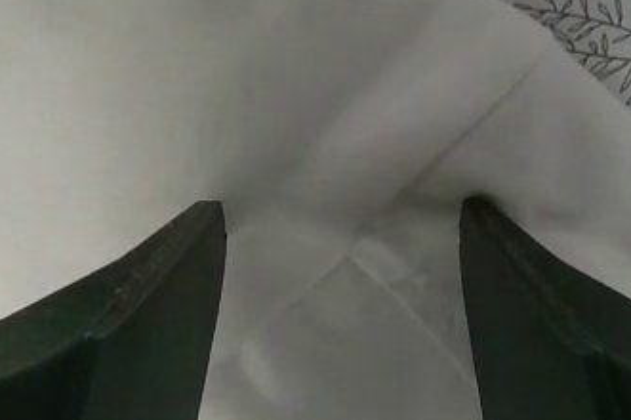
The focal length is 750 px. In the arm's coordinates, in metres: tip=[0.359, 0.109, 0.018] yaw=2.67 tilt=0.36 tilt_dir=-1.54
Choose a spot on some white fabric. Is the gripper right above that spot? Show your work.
White fabric: at (0, 69)
Going straight down, the gripper lands at: (340, 217)
Error right in the picture ≈ -0.068 m
Error up in the picture ≈ 0.027 m
Picture right, in the arm's axes = (cos(yaw), sin(yaw)) = (cos(2.67), sin(2.67)) = (-0.891, 0.454)
Picture up, in the arm's axes = (-sin(yaw), cos(yaw)) = (-0.454, -0.891)
Move = error right × picture right + error up × picture up = -0.068 × (-0.891, 0.454) + 0.027 × (-0.454, -0.891) = (0.048, -0.055) m
Goal = tip + move = (0.359, 0.109) + (0.048, -0.055) = (0.407, 0.054) m
Length of the move = √(0.048² + (-0.055)²) = 0.073 m
Lined up (within 0.02 m)? 0.073 ≥ 0.02, so no
